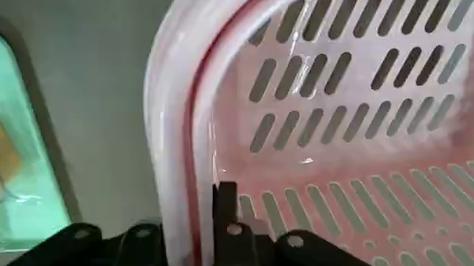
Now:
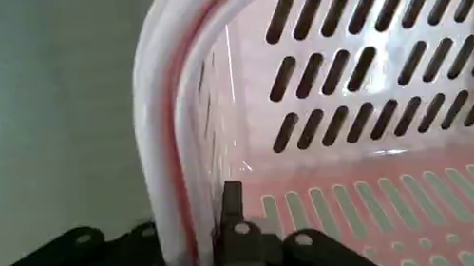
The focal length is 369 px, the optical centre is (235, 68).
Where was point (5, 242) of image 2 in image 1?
[131, 176]
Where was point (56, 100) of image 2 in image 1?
hidden
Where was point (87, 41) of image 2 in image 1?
hidden
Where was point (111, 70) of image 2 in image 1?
hidden
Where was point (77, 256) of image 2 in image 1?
on the gripper
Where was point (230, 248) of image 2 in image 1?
on the gripper
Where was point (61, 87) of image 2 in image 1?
hidden
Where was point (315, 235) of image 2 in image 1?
on the gripper
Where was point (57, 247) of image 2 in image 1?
on the gripper
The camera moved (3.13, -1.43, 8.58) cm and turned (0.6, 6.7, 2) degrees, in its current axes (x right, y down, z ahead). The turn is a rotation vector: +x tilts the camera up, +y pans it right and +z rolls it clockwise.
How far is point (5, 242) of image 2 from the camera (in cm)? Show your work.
Match in image 1: (131, 176)
Lens distortion: small
Corrected for the turn = (131, 176) rotated by (-0.6, -6.7, -2) degrees = (86, 189)
Parallax in x = 86 - 5 = 81 px
Pixels from centre = 86 - 235 = -149 px
Depth = (focal length × move right - pixels from centre × move ahead) / parallax = (369 × 3.13 - (-149) × 8.58) / 81 = (1154.97 - (-1278.42)) / 81 = 2433.39 / 81 = 30.0 cm
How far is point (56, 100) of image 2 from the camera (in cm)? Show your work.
Match in image 1: hidden, so can't triangulate
Estimated depth ≈ 25.3 cm
